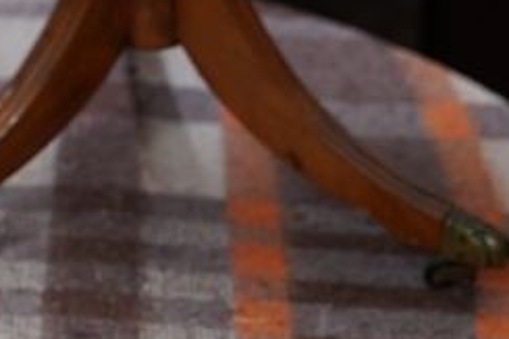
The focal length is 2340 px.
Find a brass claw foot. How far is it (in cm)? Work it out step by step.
Pixel: (466, 248)
Opposite edges: (426, 281), (495, 227)
Span in the image = √((495 - 426)² + (281 - 227)²) = 88 px
True span ≈ 5.0 cm
Distance = focal length · true span / span in the image = 2340 · 5.0 / 88 = 133.0 cm
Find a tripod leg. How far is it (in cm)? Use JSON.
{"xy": [7, 119], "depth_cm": 140.2}
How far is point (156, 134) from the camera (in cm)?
147.8
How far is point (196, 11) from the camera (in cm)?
142.6
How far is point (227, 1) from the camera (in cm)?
141.7
